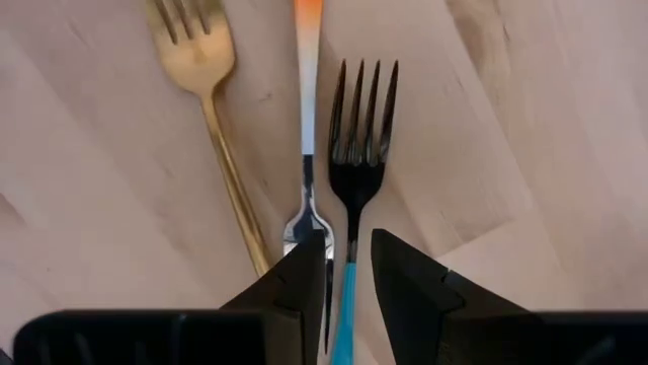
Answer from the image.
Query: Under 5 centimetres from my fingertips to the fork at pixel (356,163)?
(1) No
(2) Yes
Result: 2
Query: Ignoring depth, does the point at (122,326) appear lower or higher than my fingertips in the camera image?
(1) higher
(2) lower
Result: 2
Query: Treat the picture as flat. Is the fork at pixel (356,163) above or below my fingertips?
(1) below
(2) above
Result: 2
